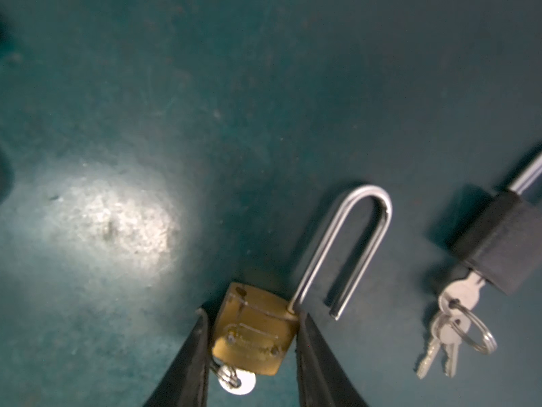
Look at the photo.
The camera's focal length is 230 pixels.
For someone standing opposite the camera and facing it, is the shackle located at (367, 191) to their left or right of the padlock located at (511, 238)?
right

Scanning the image from right to left, is the padlock located at (511, 238) passed before the shackle located at (367, 191)?
yes

